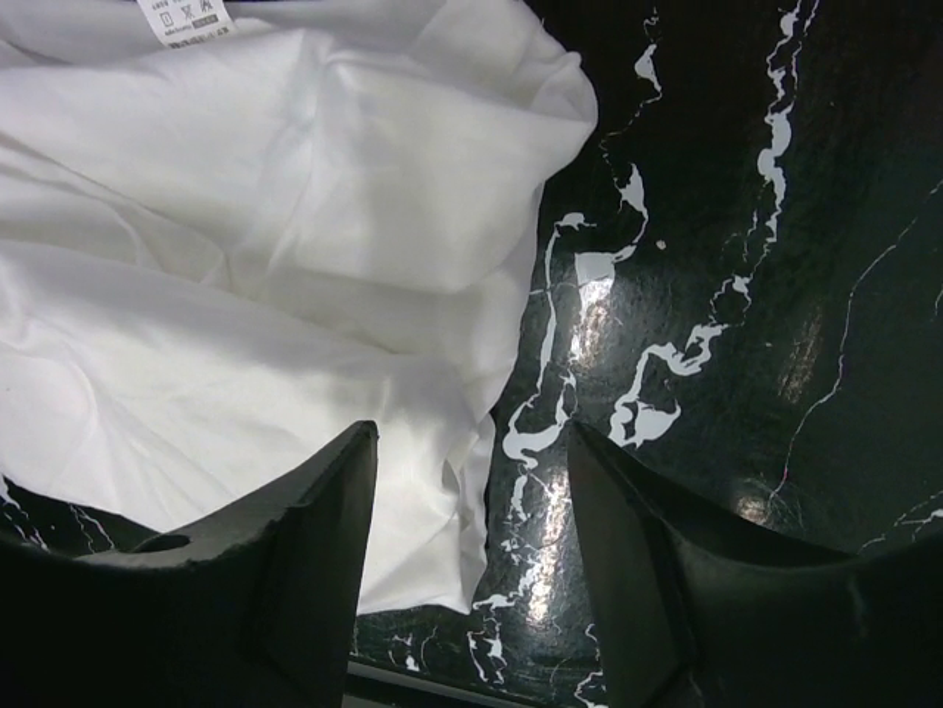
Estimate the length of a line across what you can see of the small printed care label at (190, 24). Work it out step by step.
Physical span ≈ 2.5 cm
Edges: (149, 24), (233, 24)
Apparent span = 233 - 149 = 84 px
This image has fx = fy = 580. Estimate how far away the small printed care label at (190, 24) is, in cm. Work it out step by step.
Depth = focal length × physical span / apparent span = 580 × 2.5 / 84 = 17.3 cm
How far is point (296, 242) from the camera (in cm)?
17.4
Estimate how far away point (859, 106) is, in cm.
15.1
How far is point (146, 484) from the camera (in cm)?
25.6
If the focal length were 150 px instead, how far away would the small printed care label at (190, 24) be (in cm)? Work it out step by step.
Depth = focal length × physical span / apparent span = 150 × 2.5 / 84 = 4.5 cm
